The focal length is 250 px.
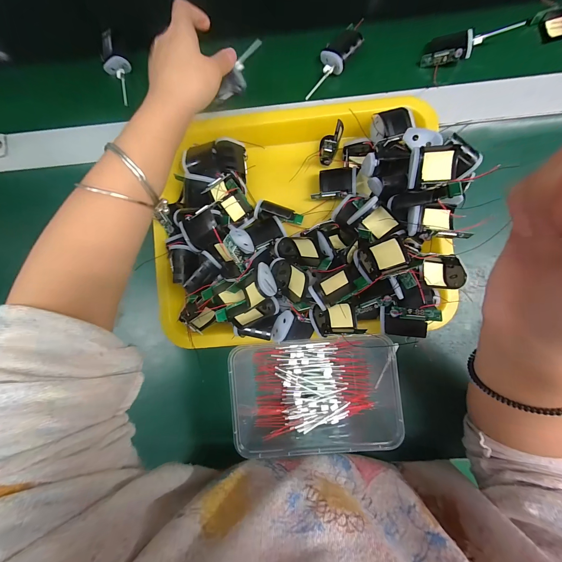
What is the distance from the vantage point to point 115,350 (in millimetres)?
177

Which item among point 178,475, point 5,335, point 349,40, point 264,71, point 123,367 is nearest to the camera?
point 5,335

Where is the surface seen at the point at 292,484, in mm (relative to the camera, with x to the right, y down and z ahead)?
(9, 170, 209)

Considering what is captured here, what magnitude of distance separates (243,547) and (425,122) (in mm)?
413

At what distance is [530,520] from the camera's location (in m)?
0.172

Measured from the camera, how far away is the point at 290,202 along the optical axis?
0.310 metres

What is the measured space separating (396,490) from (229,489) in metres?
0.145

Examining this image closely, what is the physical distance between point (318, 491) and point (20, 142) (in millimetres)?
545

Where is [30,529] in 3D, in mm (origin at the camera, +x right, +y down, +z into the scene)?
(-120, 118, 119)

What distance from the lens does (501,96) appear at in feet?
1.028

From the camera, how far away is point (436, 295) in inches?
10.54

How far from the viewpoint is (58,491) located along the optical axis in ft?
0.429

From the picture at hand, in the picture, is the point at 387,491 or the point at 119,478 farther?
the point at 387,491

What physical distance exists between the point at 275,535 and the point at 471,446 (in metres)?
0.198

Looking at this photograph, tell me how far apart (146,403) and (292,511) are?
23.6cm

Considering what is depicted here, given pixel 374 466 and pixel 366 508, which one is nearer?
pixel 366 508

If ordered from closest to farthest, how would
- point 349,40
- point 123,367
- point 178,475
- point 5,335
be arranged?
point 5,335, point 123,367, point 178,475, point 349,40

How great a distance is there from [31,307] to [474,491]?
1.175 ft

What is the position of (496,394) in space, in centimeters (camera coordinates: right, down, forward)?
(15.9, 8.4, 18.4)

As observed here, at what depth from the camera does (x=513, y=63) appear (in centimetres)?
34.0

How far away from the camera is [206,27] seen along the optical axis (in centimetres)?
27.0

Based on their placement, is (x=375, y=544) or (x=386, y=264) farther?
(x=386, y=264)

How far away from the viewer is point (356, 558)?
0.166 meters
